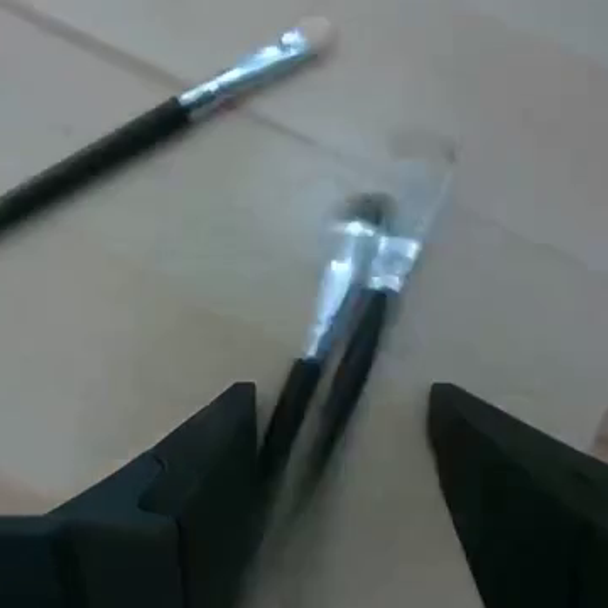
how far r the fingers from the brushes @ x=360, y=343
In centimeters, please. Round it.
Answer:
It's 1 cm.
